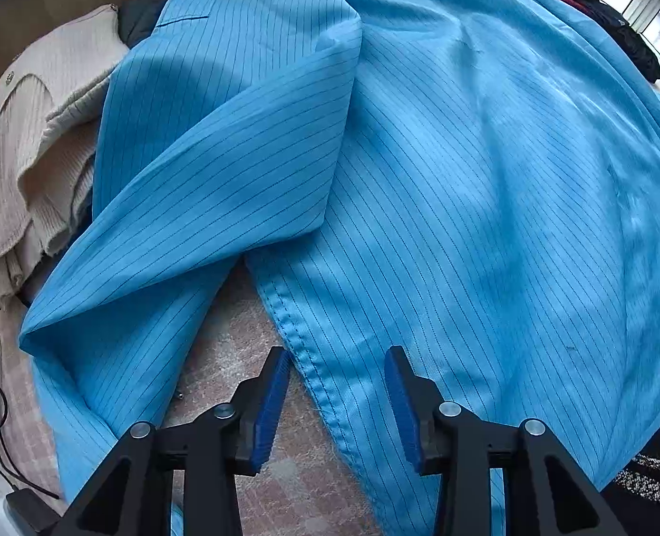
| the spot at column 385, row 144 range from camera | 6.1 in |
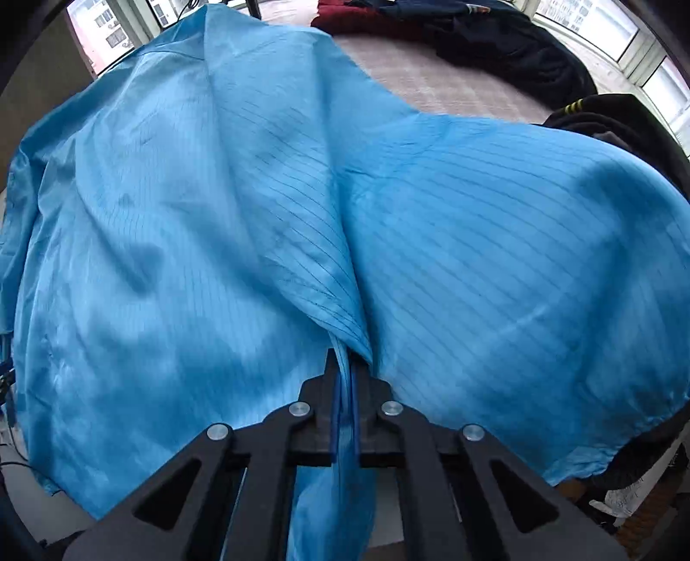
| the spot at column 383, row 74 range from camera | 9.0 in |
